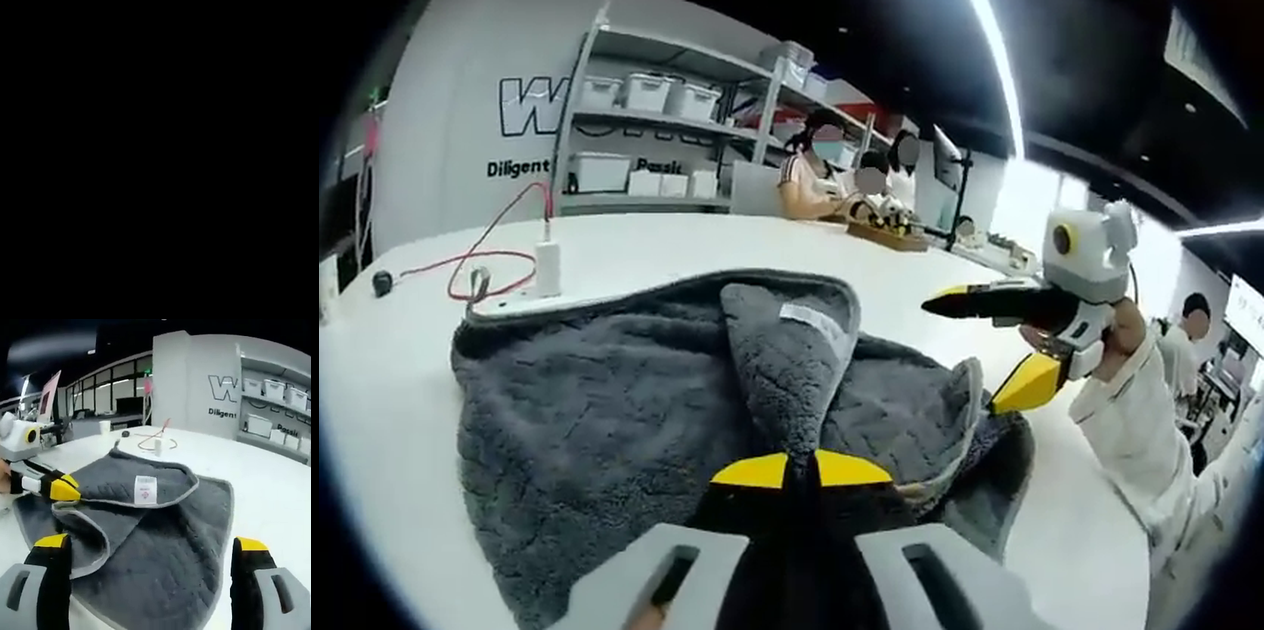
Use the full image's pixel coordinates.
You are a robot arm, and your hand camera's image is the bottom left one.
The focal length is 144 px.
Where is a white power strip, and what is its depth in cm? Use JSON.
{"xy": [157, 447], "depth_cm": 45.9}
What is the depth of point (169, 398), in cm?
241.8
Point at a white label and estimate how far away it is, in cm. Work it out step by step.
Pixel: (145, 488)
Opposite edges: (134, 490), (156, 490)
Apparent size = 156 - 134 = 22 px
Actual size ≈ 3.2 cm
Depth = focal length * actual size / apparent size = 144 * 3.2 / 22 = 20.9 cm
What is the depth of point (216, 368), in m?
1.790
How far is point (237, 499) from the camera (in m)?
0.252
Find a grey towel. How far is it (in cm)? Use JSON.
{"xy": [174, 541], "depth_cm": 17.2}
